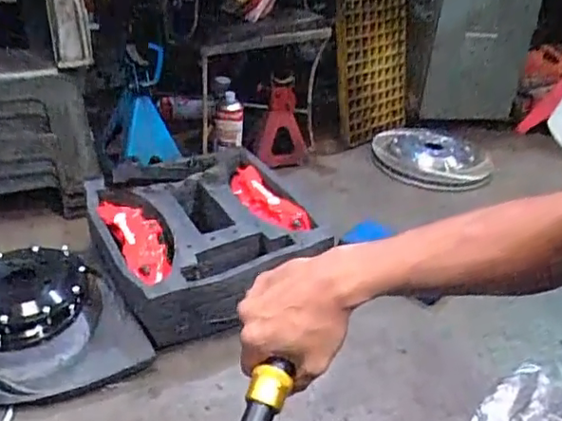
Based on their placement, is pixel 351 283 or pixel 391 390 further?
pixel 391 390

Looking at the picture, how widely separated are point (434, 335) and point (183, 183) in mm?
621

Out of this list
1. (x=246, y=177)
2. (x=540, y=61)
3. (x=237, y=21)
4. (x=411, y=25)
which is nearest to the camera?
(x=246, y=177)

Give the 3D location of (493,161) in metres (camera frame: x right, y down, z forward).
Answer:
(0.664, -0.153, 1.863)

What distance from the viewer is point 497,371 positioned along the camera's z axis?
1.153 metres

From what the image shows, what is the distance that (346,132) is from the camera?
6.302 ft

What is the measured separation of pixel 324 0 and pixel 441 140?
0.585 metres

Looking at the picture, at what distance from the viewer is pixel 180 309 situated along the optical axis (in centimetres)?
105.3

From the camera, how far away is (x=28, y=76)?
1212 millimetres

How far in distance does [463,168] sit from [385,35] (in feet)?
1.708

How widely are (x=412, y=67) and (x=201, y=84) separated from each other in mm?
764

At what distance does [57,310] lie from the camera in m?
1.097

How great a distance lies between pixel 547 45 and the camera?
7.779 ft

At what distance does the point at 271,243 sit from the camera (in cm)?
114.8

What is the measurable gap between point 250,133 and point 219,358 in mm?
798

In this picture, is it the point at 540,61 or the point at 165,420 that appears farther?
the point at 540,61

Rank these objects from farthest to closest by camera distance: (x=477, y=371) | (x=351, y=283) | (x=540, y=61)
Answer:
(x=540, y=61), (x=477, y=371), (x=351, y=283)

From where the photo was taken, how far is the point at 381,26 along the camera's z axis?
6.427ft

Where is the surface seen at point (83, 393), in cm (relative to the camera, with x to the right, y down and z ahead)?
(-33.5, 31.1, 96.9)

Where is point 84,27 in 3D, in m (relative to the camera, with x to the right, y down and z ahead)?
(-0.443, -0.413, 1.295)

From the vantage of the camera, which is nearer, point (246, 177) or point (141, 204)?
point (141, 204)

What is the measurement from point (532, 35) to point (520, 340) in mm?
1559

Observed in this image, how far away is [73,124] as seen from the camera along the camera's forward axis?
129.5 centimetres
